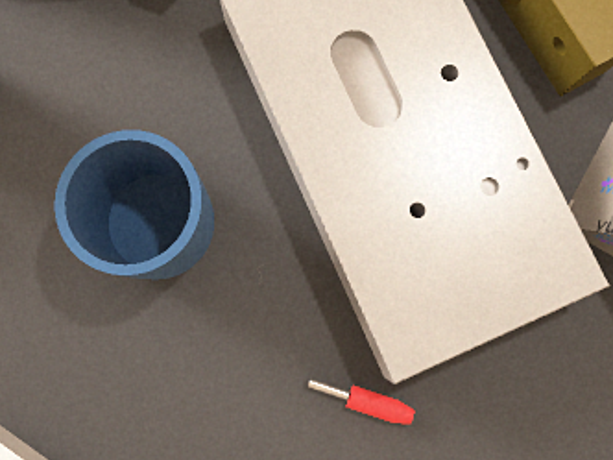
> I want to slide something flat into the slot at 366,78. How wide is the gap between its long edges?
1.9 cm
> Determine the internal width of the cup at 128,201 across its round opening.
4.5 cm
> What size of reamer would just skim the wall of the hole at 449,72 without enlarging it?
0.7 cm
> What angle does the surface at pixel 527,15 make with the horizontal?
90 deg
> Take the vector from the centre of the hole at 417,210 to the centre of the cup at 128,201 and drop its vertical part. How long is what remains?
10.7 cm
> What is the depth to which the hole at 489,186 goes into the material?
0.3 cm
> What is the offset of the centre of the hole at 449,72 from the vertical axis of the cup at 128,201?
13.4 cm
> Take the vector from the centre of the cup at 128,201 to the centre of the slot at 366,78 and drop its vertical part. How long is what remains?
10.4 cm
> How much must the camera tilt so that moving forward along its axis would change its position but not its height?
83 deg
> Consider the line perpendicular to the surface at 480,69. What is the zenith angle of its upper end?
0 deg
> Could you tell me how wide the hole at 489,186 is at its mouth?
0.7 cm
